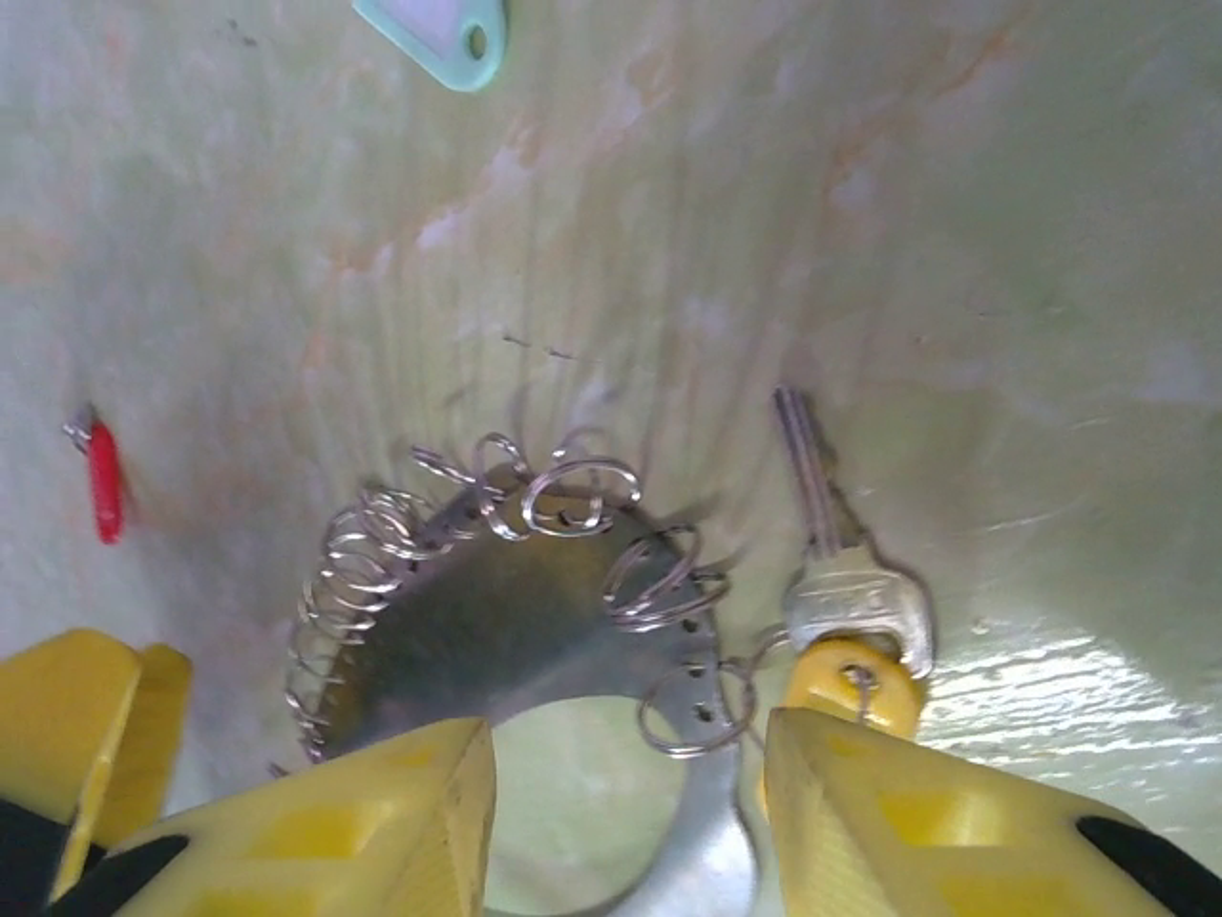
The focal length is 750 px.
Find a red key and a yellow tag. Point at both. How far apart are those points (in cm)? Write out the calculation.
Red key: pixel (100, 478), depth ≈ 29.0 cm
Yellow tag: pixel (850, 679), depth ≈ 12.7 cm
Difference across the image ≈ 24.6 cm
Depth difference = 29.0 − 12.7 = 16.3 cm
Total distance = √(difference across the image² + depth difference²) = √(24.6² + 16.3²) = 29.5 cm
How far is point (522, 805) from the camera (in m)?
0.194
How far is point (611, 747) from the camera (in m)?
0.170
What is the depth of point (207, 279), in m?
0.225
